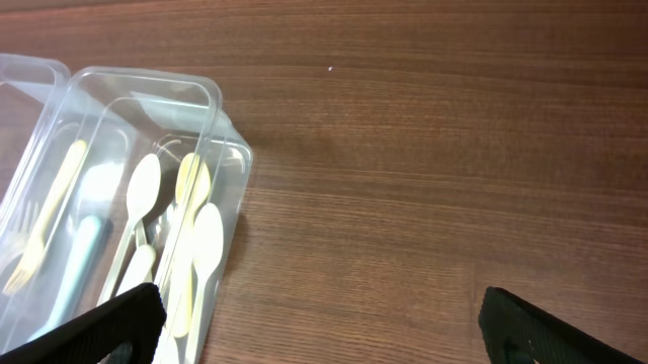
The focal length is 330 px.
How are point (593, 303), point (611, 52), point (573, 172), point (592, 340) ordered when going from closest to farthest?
point (592, 340) → point (593, 303) → point (573, 172) → point (611, 52)

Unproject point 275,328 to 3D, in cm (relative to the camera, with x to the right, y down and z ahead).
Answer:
(-3.7, 12.0, 26.7)

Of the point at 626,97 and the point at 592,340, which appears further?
the point at 626,97

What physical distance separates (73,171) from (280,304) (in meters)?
0.257

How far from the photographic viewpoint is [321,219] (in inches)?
11.29

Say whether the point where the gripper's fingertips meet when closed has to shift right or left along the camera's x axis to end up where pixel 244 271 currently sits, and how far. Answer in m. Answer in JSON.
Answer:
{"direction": "left", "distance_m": 0.066}

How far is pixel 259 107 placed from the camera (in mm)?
331

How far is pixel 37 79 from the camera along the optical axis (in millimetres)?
285

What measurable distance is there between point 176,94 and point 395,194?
194 millimetres

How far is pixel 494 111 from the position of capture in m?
0.291

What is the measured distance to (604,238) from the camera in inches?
9.74

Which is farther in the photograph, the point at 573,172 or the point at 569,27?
the point at 569,27

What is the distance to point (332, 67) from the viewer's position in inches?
13.03

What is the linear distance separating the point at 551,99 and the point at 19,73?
466 millimetres

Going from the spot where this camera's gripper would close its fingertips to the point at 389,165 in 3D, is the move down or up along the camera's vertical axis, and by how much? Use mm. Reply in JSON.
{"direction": "up", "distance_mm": 49}

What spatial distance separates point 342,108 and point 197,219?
0.547 feet

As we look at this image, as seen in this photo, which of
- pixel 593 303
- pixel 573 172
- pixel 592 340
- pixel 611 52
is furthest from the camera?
pixel 611 52

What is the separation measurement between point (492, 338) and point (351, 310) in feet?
0.606

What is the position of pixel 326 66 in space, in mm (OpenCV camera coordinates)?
(6, -116, 333)

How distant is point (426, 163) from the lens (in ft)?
0.941

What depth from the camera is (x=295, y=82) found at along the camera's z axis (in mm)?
333

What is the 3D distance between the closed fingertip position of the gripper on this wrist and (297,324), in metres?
0.190

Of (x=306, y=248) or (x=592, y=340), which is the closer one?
(x=592, y=340)

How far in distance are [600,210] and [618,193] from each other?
20 millimetres

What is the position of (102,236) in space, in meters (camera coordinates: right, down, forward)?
(-0.210, 0.053, 0.313)

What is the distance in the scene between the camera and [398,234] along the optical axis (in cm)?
27.3

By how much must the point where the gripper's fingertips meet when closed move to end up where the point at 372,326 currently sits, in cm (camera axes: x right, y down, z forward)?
(4.0, 7.9, 16.1)
